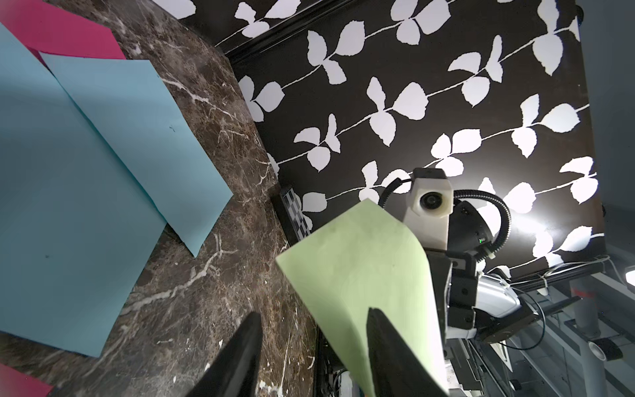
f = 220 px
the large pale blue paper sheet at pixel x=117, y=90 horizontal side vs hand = left
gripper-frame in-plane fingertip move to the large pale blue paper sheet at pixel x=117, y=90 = 20.9 cm to the left, 7.2 cm up
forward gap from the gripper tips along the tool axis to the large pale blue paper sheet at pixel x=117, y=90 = 19.8 cm
